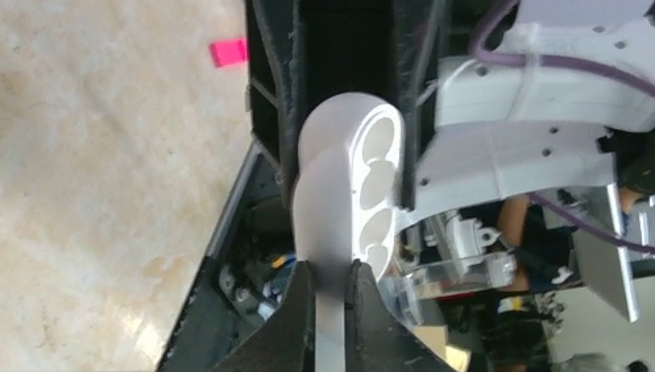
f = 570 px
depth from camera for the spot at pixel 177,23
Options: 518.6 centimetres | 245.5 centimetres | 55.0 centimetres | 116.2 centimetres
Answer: 55.0 centimetres
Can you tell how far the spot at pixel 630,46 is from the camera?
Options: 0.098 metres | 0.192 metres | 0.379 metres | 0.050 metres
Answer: 0.379 metres
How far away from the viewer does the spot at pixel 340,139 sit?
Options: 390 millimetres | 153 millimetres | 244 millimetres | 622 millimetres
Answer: 153 millimetres
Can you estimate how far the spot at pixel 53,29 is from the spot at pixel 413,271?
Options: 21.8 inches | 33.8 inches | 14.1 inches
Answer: 33.8 inches
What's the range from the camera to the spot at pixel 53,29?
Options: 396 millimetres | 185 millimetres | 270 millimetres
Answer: 396 millimetres
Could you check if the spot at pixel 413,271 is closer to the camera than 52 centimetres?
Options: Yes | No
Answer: No
